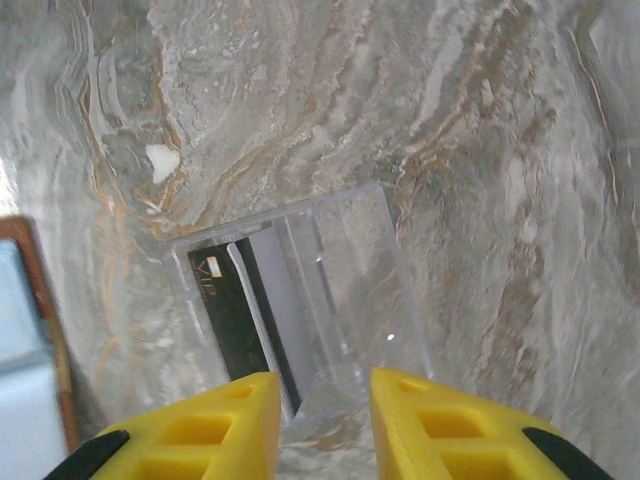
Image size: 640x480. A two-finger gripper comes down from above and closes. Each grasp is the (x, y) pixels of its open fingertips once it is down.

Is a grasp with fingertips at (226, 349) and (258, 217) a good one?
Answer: No

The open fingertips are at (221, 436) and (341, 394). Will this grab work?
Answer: No

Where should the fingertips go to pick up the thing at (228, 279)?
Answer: [[198, 335], [307, 298]]

